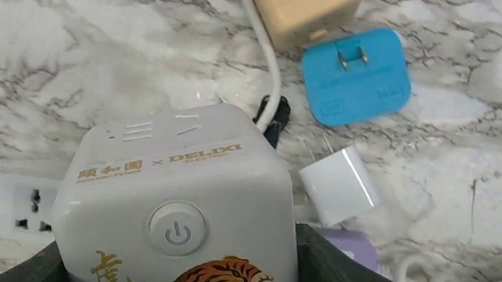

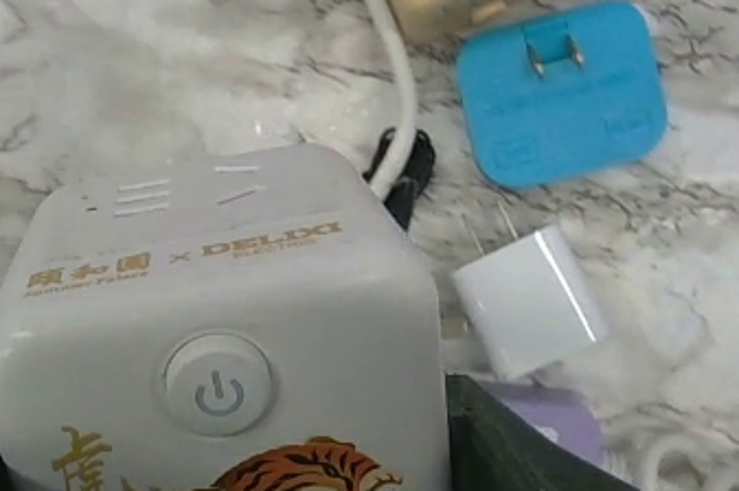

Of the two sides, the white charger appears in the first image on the left.
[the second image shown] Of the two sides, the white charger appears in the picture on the left.
